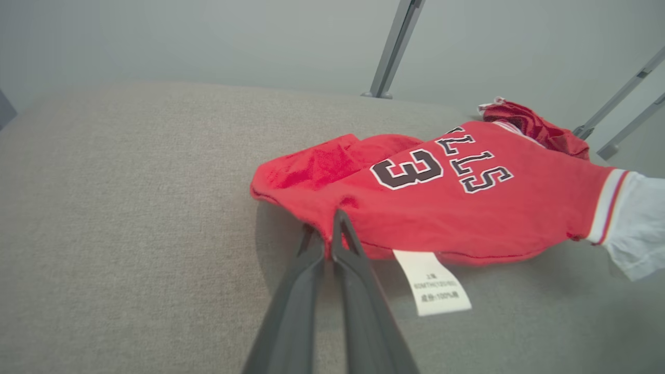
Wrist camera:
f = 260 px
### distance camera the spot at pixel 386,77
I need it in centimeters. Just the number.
76.4

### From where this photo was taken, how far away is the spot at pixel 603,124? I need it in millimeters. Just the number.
985

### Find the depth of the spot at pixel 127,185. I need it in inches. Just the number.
9.3

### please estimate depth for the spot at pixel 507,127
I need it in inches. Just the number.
13.7

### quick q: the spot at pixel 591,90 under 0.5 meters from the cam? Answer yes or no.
No.

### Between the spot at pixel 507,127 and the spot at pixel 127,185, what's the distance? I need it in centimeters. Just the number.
45.4

